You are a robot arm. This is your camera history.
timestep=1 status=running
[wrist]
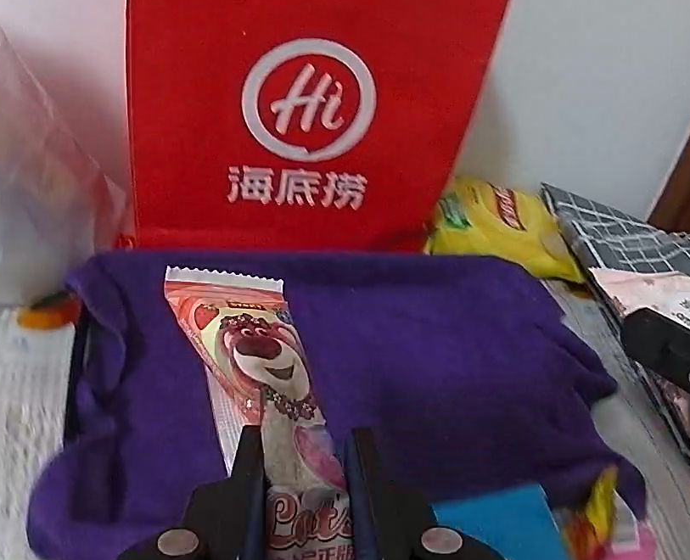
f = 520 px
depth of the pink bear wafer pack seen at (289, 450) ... 11 cm
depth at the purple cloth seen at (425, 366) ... 37 cm
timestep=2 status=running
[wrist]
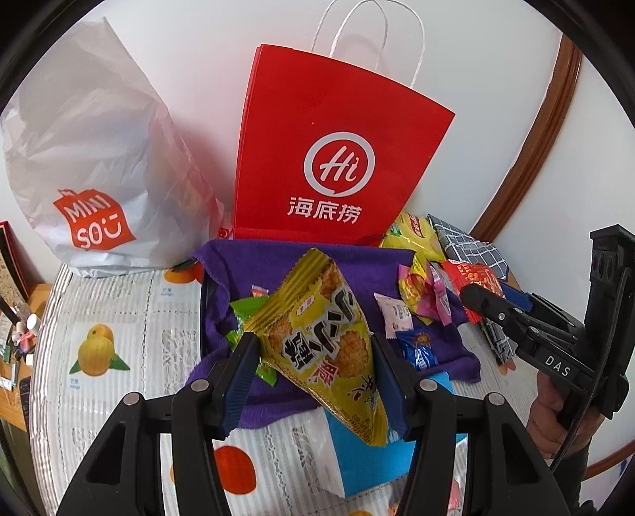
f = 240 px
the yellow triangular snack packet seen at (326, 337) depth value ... 10 cm
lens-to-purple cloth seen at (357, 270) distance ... 37 cm
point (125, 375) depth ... 18 cm
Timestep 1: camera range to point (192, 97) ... 29 cm
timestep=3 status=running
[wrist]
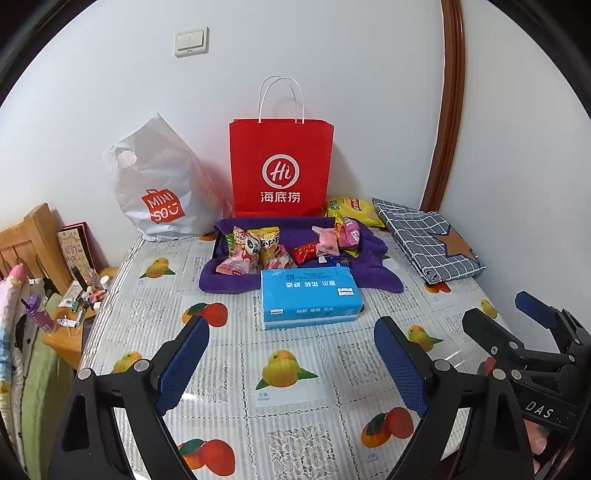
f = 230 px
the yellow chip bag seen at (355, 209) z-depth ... 62 cm
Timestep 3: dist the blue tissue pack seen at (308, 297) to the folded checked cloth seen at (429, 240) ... 45 cm
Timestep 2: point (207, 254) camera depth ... 27 cm
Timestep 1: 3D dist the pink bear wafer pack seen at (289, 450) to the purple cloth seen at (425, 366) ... 27 cm
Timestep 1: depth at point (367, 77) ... 31 cm
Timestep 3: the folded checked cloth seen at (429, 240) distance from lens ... 56 cm
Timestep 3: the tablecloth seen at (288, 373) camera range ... 29 cm
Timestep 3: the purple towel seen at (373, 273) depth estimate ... 42 cm
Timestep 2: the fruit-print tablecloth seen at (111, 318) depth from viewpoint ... 21 cm
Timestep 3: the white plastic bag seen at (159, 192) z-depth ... 42 cm
